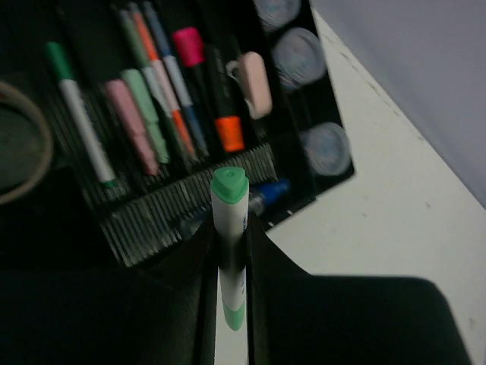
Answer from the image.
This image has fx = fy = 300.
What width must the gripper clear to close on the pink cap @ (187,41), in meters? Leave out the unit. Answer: 0.026
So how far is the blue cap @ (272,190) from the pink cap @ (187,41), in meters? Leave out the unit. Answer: 0.172
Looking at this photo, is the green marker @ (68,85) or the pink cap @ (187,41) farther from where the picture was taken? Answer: pink cap
